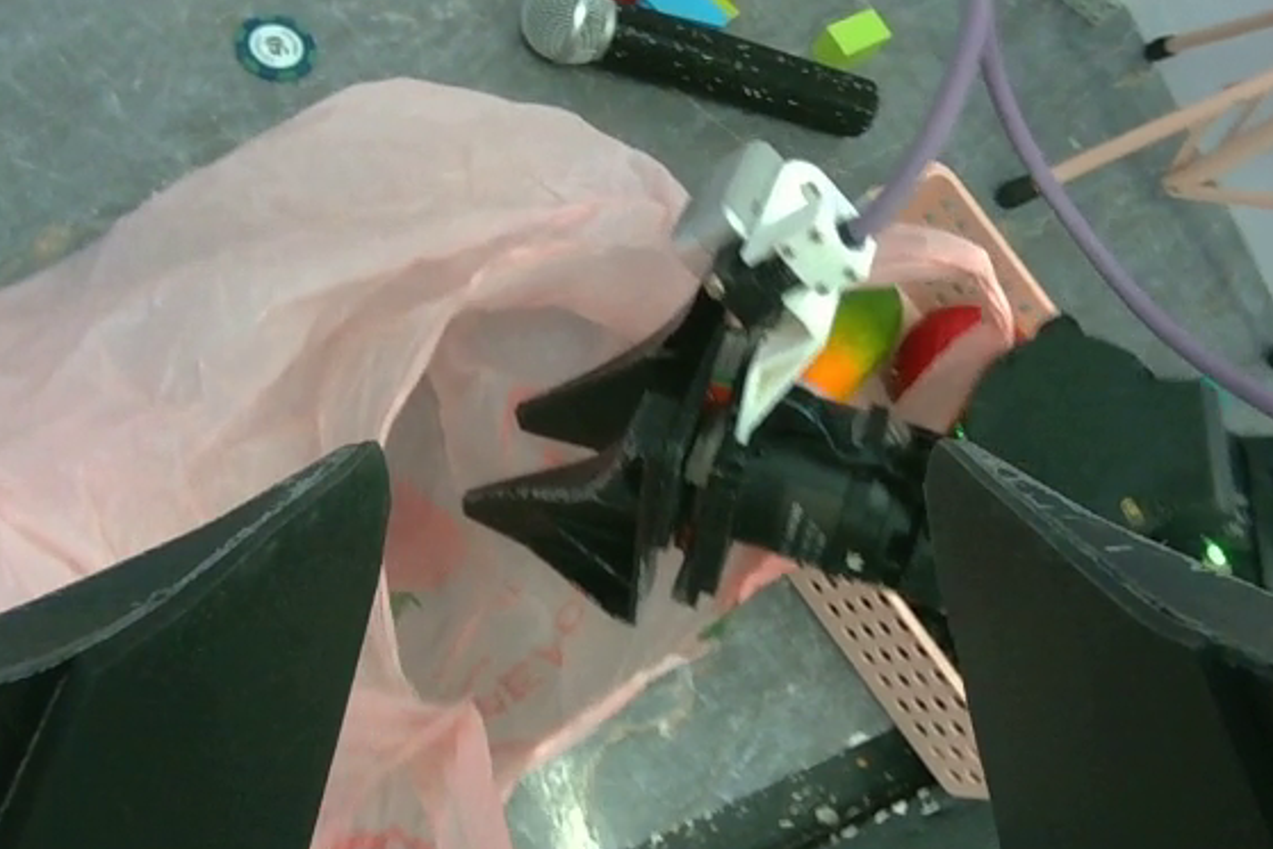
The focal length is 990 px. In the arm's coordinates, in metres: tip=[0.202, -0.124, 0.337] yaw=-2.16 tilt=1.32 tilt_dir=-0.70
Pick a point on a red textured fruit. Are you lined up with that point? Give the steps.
Red textured fruit: pixel (946, 324)
Going straight down, the gripper lands at: (371, 666)
Error right in the picture ~ 0.284 m
Error up in the picture ~ 0.187 m
Picture right, in the arm's axes = (cos(yaw), sin(yaw)) = (cos(-2.16), sin(-2.16)) = (-0.556, -0.831)
Picture up, in the arm's axes = (-sin(yaw), cos(yaw)) = (0.831, -0.556)
Move = error right * picture right + error up * picture up = 0.284 * (-0.556, -0.831) + 0.187 * (0.831, -0.556) = (-0.003, -0.340) m
Goal = tip + move = (0.202, -0.124) + (-0.003, -0.340) = (0.199, -0.464) m
Distance to move = sqrt((-0.003)**2 + (-0.340)**2) = 0.340 m
Lined up (within 0.02 m)? 0.340 >= 0.02, so no
